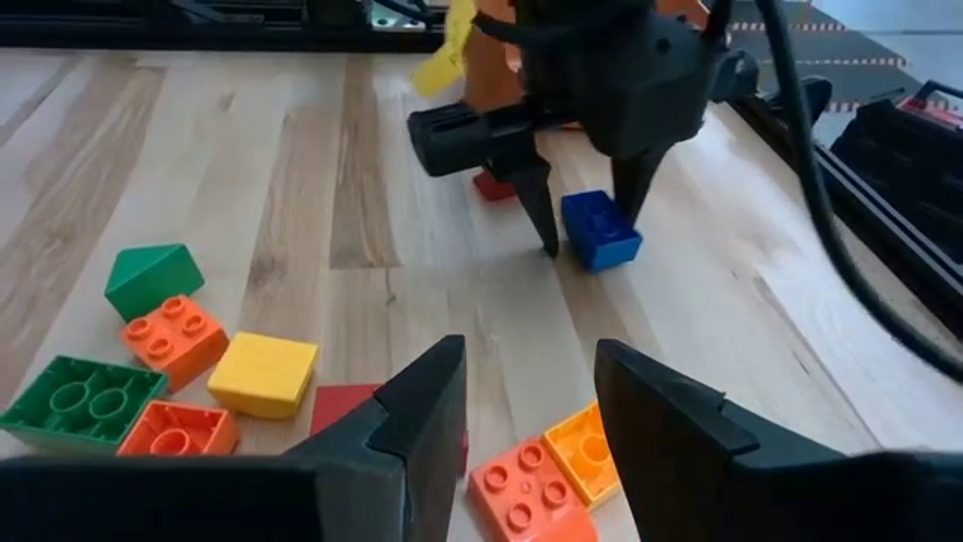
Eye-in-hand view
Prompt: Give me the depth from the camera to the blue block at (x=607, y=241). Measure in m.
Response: About 0.283 meters.

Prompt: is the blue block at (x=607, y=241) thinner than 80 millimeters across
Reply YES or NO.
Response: YES.

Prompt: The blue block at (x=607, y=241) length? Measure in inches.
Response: About 2.0 inches.

